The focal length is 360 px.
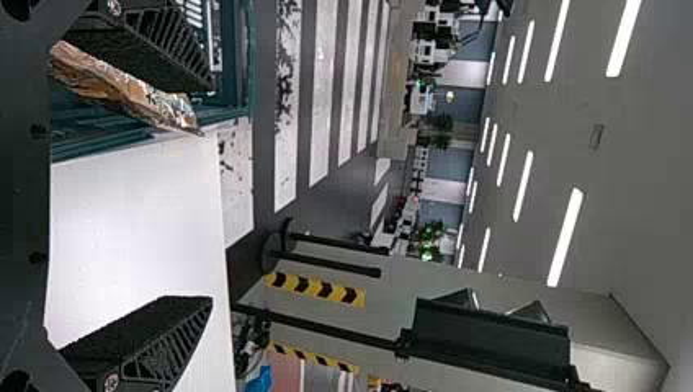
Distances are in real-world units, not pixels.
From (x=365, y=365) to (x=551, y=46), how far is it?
5767mm

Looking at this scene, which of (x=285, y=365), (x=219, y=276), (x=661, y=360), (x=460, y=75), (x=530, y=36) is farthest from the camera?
(x=460, y=75)

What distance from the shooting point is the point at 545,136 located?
536.7 centimetres

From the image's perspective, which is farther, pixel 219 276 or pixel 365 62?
pixel 365 62

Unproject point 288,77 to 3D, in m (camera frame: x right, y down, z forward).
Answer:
(-0.434, -0.875, 2.645)

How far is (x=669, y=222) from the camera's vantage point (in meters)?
2.329

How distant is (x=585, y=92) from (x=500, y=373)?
3758 millimetres

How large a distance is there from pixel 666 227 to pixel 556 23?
4.646 meters

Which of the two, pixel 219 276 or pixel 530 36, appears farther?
pixel 530 36

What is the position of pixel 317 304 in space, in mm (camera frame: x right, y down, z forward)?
(-224, 861, 2760)

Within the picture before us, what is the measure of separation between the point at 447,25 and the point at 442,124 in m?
5.683

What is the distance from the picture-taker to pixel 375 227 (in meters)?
8.083

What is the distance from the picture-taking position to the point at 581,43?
4457mm

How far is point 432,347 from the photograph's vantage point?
1.744 m

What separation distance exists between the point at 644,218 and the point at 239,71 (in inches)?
125.48

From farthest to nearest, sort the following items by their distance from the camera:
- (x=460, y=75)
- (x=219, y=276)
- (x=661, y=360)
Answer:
(x=460, y=75) → (x=661, y=360) → (x=219, y=276)

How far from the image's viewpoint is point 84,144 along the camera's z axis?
0.270 meters

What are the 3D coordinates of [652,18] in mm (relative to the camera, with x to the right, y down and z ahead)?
(2545, -1463, 2925)

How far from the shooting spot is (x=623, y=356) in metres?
2.187

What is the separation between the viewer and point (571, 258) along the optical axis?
374.2 cm

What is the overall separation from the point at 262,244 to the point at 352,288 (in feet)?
2.469

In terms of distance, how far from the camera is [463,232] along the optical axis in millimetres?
13458

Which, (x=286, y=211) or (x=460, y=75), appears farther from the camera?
(x=460, y=75)
